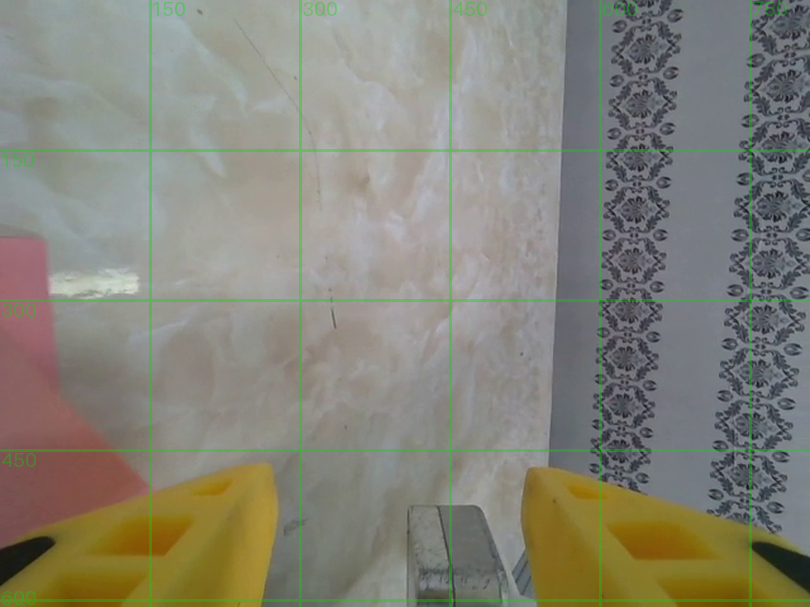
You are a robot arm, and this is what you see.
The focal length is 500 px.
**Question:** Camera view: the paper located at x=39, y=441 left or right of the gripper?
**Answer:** Left.

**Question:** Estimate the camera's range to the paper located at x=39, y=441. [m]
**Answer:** Approx. 0.122 meters.

